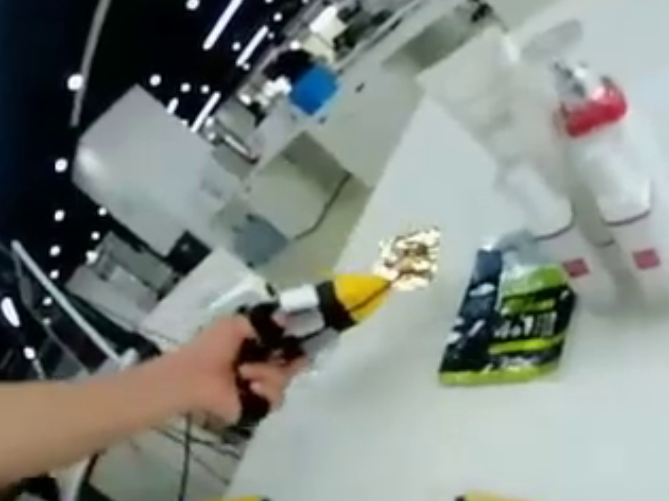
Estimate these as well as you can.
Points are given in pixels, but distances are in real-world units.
Now find how far the spot at pixel <128, 213> is from the spot at pixel <202, 368>. Roughly is fine. Write numbers in words.
Answer:
Four hundred seventy-four centimetres.
The spot at pixel <655, 482> is it farther from camera than the spot at pixel <160, 213>? (Y/N)
Answer:
N.
How far does the spot at pixel <32, 147> lie from the point of view of this shot? Roughly is fine. Write numbers in words.
Answer:
Three hundred sixty-three centimetres.
Need depth of the spot at pixel <62, 179> from the camera. Roughly is fine. Write numbers in words.
Answer:
Four hundred sixty-four centimetres.
distance from the spot at pixel <62, 179> to the spot at pixel <160, 213>? Roughly is fine. Write numbers in words.
Answer:
One hundred fifty-seven centimetres.
does the spot at pixel <30, 151> exceed 700 centimetres in distance from the camera
(Y/N)
Answer:
N.
Find how much deeper the spot at pixel <128, 213> is than the spot at pixel <202, 368> in this image. Roughly is fine. Write numbers in words.
Answer:
Four hundred eighteen centimetres.
Give an estimate of the distance between the spot at pixel <655, 482> and the spot at pixel <32, 147>. Roughly is fine. Write numbers in words.
Answer:
Four hundred eighty-six centimetres.
